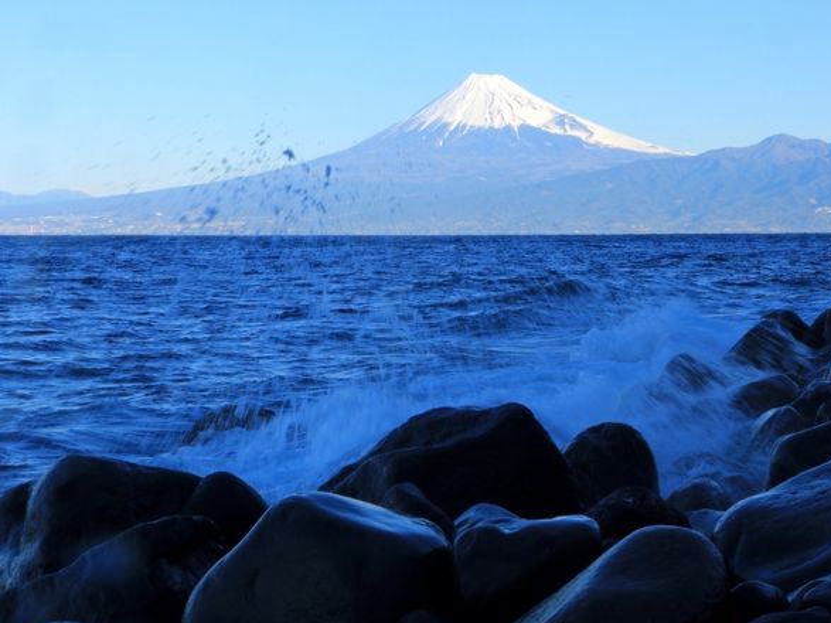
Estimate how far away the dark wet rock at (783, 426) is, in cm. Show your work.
Edges: (752, 445), (804, 416)
Physical size ≈ 37.3 cm
Size in the image = √((804 - 752)² + (445 - 416)²) = 60 px
Focal length ≈ 1140 px
Depth = focal length × physical size / size in the image = 1140 × 37.3 / 60 = 708.7 cm
